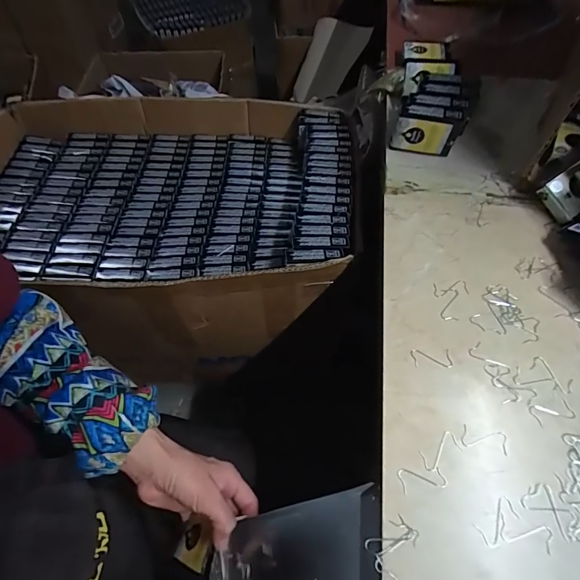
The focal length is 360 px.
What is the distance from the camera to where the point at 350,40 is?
3.143ft

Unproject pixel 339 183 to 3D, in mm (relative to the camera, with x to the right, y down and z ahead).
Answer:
(72, -156, 534)

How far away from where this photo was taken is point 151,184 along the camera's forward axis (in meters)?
0.617

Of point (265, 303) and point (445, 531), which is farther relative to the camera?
point (265, 303)

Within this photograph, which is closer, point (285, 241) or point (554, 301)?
point (554, 301)

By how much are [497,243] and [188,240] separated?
0.410m

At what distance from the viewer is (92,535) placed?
11.45 inches

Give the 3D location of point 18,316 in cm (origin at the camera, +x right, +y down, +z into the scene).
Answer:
(-23.7, 2.3, 31.4)

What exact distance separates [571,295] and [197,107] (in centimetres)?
64.6

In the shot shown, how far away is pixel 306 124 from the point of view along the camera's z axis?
636 millimetres

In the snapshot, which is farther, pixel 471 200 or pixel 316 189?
pixel 316 189

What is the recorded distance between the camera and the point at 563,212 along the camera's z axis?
39.1 centimetres

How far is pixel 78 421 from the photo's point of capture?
1.031ft

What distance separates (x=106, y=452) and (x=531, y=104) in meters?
0.647

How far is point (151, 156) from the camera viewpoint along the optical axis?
0.659 m

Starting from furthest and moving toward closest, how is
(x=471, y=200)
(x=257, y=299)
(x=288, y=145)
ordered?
1. (x=288, y=145)
2. (x=257, y=299)
3. (x=471, y=200)

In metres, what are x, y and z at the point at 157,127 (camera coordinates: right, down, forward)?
(-0.274, -0.336, 0.747)

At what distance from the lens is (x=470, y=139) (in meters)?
0.479

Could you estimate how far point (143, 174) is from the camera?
2.072 ft

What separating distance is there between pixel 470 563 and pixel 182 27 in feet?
5.469

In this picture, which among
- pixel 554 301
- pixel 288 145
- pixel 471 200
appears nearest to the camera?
pixel 554 301

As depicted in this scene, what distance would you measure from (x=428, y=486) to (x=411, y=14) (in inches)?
29.43

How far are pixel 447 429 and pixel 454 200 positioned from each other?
26.2cm
